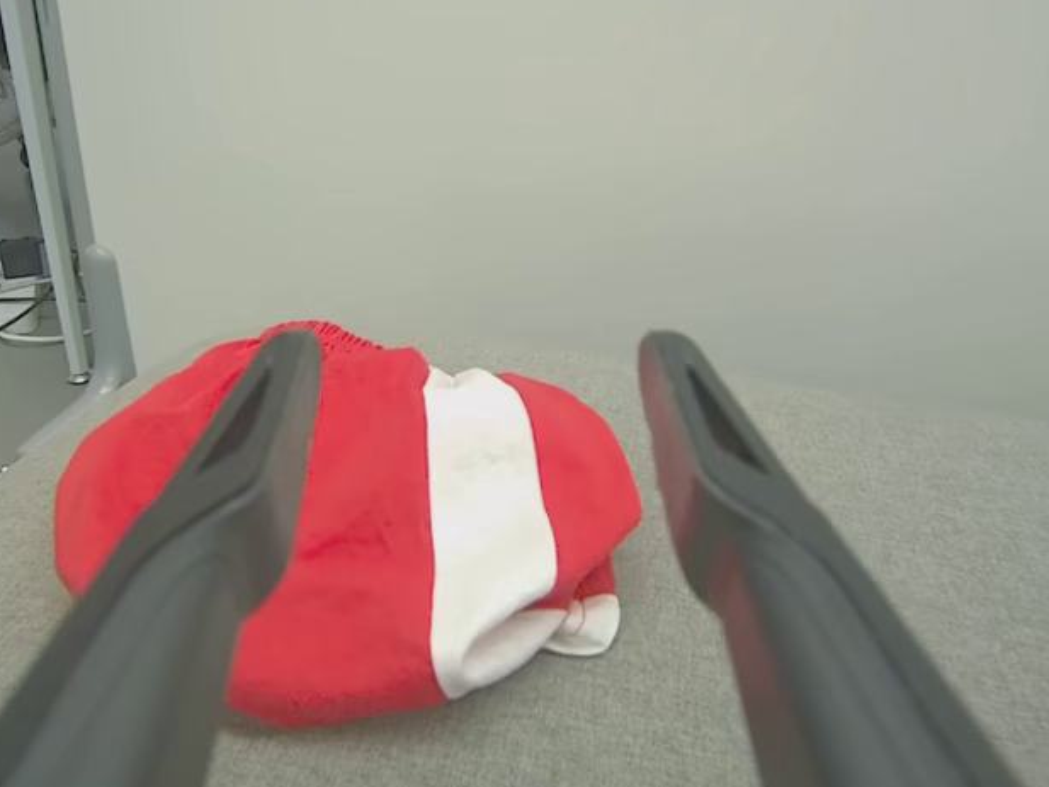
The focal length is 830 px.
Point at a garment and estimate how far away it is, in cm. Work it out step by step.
Location: (471, 498)
Edge pixels: (292, 724), (395, 349)
Apparent size = √((395 - 292)² + (724 - 349)²) = 389 px
Real size ≈ 12.9 cm
Depth = focal length × real size / apparent size = 830 × 12.9 / 389 = 27.5 cm
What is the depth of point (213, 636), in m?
0.071
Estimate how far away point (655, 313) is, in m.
0.733
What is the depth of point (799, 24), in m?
0.616
